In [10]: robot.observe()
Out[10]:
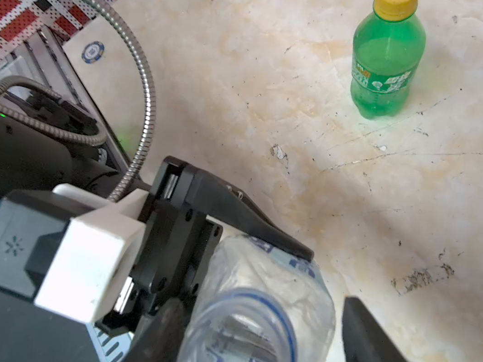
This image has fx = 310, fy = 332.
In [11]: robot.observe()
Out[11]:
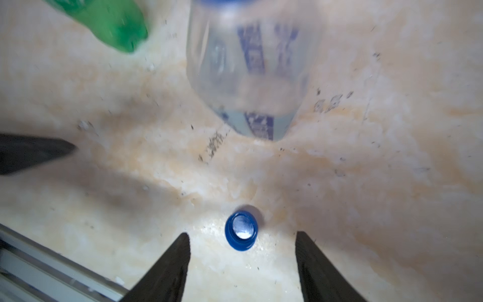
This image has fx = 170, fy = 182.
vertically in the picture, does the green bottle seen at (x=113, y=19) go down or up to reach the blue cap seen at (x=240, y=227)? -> down
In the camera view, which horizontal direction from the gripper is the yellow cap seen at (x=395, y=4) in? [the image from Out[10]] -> right
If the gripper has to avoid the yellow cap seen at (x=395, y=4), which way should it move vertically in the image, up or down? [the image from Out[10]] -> down
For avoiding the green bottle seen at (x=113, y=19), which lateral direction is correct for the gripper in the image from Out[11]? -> right
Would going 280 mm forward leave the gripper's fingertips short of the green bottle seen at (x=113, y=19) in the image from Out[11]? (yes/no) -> No
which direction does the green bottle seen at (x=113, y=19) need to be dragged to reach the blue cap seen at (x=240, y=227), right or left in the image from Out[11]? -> right
